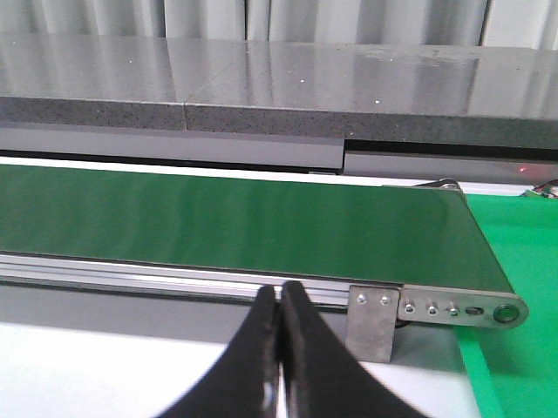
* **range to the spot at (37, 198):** 39.7cm.
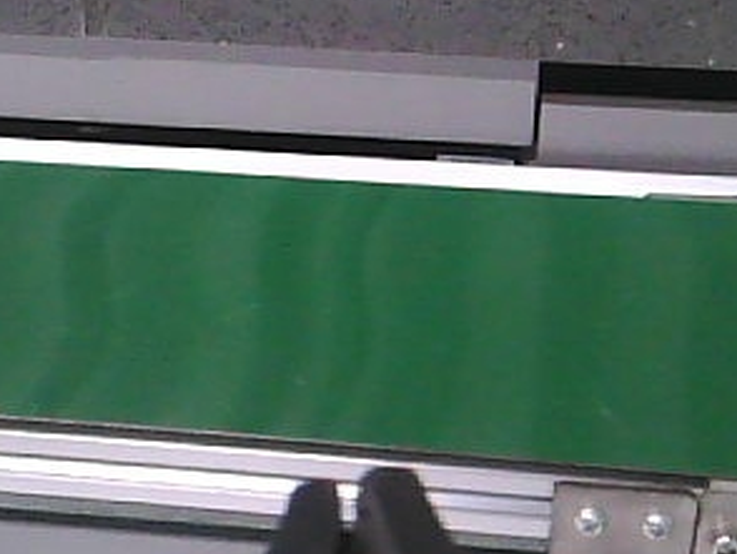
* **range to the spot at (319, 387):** 32.2cm.
